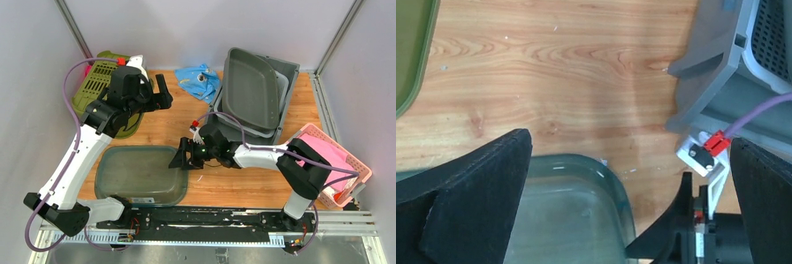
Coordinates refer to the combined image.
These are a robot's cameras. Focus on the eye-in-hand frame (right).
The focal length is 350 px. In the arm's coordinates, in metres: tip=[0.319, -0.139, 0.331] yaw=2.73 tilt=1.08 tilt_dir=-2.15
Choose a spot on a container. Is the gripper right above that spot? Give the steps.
Container: pixel (546, 237)
Where the gripper would land: (559, 154)
Gap right in the image ≈ -0.010 m
Gap up in the image ≈ -0.102 m
Image right, in the arm's axes = (cos(yaw), sin(yaw)) = (cos(2.73), sin(2.73)) = (-0.916, 0.400)
Image up, in the arm's axes = (-sin(yaw), cos(yaw)) = (-0.400, -0.916)
Move = gap right × image right + gap up × image up = -0.010 × (-0.916, 0.400) + (-0.102) × (-0.400, -0.916) = (0.050, 0.089) m
Goal = tip + move = (0.319, -0.139) + (0.050, 0.089) = (0.369, -0.050) m
Distance to move = √(0.050² + 0.089²) = 0.102 m
Lined up (within 0.02 m)? 0.102 ≥ 0.02, so no
